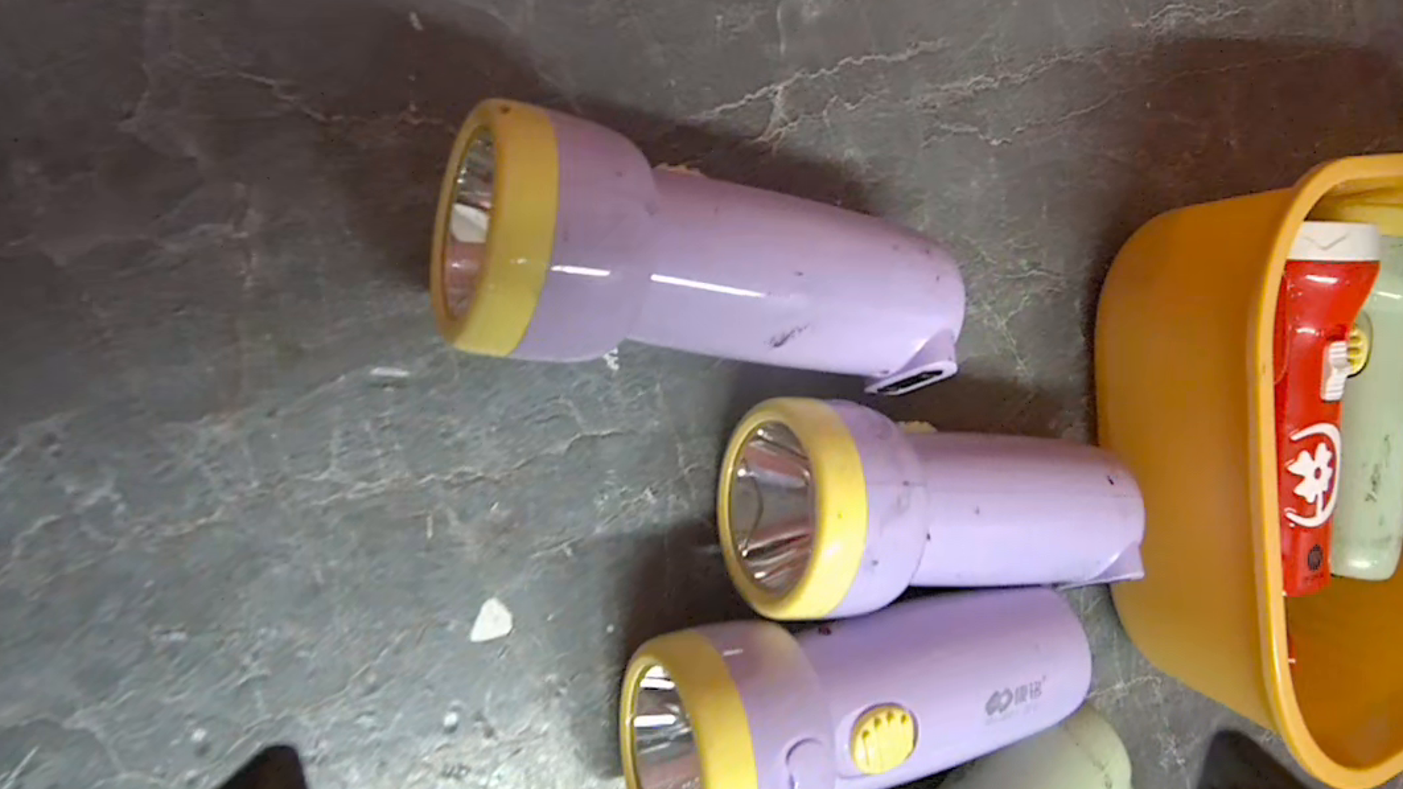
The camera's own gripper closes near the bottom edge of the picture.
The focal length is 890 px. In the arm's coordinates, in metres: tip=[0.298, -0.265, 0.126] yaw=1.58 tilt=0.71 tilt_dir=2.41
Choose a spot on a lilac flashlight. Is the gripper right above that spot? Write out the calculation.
Lilac flashlight: at (777, 723)
Spot straight below the gripper: (491, 547)
Offset right in the picture: about 0.047 m
Offset up in the picture: about -0.030 m
Picture right, in the arm's axes = (cos(yaw), sin(yaw)) = (cos(1.58), sin(1.58)) = (-0.009, 1.000)
Picture up, in the arm's axes = (-sin(yaw), cos(yaw)) = (-1.000, -0.009)
Move = offset right * picture right + offset up * picture up = 0.047 * (-0.009, 1.000) + (-0.030) * (-1.000, -0.009) = (0.030, 0.047) m
Goal = tip + move = (0.298, -0.265) + (0.030, 0.047) = (0.328, -0.218) m
Distance to move = sqrt(0.030^2 + 0.047^2) = 0.056 m
Lined up (within 0.02 m)? 0.056 >= 0.02, so no
